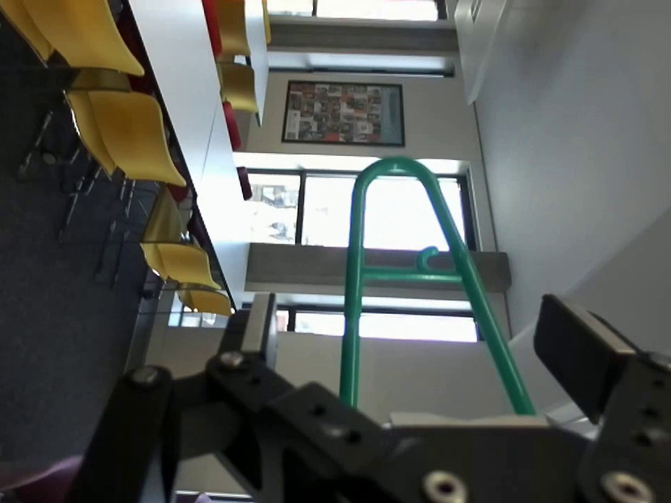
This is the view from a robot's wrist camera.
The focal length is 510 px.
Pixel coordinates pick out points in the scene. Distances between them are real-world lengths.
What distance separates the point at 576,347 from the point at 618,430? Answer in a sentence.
The 3D distance between the point at 576,347 and the point at 618,430 comes to 54 mm.
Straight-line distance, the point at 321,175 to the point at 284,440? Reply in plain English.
Straight-line distance, the point at 321,175 to the point at 284,440: 4970 mm.
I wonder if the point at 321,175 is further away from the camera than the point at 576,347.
yes
